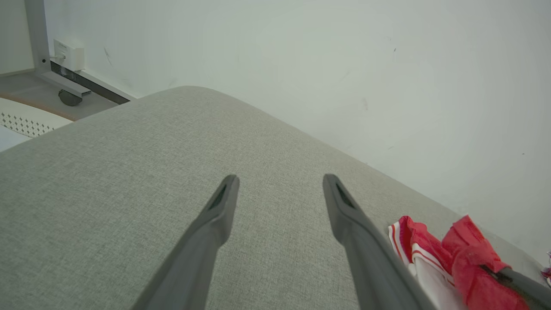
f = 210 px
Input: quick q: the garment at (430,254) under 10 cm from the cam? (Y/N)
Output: N
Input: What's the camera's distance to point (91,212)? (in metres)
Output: 0.162 m
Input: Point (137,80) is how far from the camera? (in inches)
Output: 31.2 in
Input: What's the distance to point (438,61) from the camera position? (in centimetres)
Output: 56.6 cm
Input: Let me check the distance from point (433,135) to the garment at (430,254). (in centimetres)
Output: 57.5 cm
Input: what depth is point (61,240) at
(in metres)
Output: 0.140 m
